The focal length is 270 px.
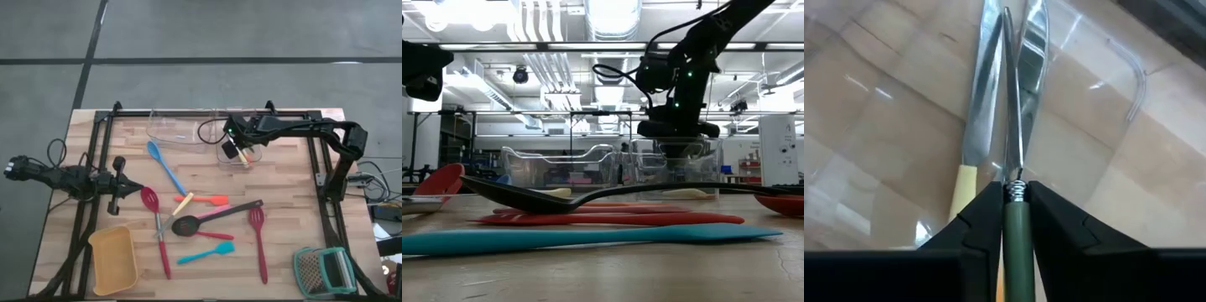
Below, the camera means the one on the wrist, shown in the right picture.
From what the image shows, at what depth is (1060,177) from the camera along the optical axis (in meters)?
0.175

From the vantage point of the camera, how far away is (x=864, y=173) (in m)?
0.155

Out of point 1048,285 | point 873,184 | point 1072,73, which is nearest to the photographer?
point 1048,285

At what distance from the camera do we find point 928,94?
163mm

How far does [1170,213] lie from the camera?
185 mm

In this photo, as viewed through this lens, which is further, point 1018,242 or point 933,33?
point 933,33

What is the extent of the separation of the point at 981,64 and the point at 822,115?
0.098 m

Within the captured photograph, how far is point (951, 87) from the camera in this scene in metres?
0.166

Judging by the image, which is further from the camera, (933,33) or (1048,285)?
(933,33)

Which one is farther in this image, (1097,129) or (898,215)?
(1097,129)

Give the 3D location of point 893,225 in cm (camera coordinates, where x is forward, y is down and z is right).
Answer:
(15.6, 4.4, -6.5)

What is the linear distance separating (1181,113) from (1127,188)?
0.216 feet

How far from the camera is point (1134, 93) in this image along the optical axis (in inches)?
7.33

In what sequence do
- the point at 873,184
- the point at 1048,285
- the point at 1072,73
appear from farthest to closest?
the point at 1072,73 → the point at 873,184 → the point at 1048,285

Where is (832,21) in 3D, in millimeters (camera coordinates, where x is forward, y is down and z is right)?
(157, -77, -103)

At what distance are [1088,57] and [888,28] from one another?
5.06 inches

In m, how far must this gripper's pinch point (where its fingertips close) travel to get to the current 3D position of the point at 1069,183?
0.075

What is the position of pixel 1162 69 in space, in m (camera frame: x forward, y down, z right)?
(0.191, -0.056, 0.109)

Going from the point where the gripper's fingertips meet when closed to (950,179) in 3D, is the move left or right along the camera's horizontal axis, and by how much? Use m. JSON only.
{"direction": "left", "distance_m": 0.039}

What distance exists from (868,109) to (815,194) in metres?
0.057

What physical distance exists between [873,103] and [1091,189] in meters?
0.144

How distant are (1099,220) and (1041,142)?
0.336 feet

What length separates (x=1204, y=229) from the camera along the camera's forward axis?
189 mm

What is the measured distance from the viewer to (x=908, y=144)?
0.160 metres

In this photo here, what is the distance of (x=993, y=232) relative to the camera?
0.225 feet

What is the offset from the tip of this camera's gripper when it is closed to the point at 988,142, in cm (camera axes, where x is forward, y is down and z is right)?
(5.7, -2.4, -1.6)

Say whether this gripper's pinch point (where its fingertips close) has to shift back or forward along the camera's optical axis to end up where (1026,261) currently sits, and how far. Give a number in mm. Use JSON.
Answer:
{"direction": "back", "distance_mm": 21}
